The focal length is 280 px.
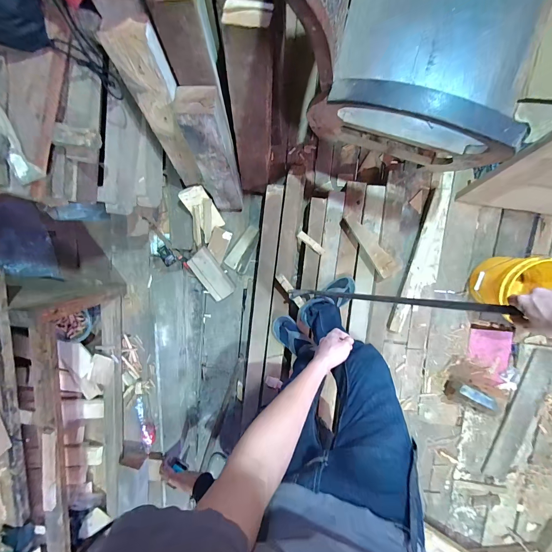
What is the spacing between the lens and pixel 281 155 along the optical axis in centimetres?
123.0

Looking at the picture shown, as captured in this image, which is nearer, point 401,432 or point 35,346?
point 401,432

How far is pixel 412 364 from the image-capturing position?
133.8 centimetres

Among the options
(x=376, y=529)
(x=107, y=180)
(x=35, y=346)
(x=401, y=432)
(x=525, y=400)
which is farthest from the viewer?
(x=525, y=400)

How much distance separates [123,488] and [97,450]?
0.28m

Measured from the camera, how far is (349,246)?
3.855 feet

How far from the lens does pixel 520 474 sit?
1.35 m

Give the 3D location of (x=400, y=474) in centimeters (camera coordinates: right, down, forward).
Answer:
(21.3, 34.0, 48.8)

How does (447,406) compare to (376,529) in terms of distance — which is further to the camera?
(447,406)

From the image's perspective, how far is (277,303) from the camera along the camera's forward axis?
1.22 metres

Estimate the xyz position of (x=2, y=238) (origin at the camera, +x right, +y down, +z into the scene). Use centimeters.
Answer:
(-129.9, -17.9, 135.1)

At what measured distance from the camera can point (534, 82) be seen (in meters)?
1.15

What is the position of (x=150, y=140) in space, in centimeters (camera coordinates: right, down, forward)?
(-44.2, -47.5, 99.9)

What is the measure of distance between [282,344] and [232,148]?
0.82m

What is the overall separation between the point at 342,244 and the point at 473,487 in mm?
1366

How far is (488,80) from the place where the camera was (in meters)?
0.79

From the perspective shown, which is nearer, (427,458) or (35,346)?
(35,346)

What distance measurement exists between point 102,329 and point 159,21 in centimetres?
125.4

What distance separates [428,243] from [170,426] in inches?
59.95

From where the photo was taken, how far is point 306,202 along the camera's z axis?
1.28m

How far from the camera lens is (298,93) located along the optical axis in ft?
3.77

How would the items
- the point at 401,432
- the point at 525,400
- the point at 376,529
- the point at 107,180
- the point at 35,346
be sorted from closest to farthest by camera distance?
the point at 376,529 → the point at 401,432 → the point at 107,180 → the point at 35,346 → the point at 525,400

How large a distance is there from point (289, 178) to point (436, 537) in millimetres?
1841
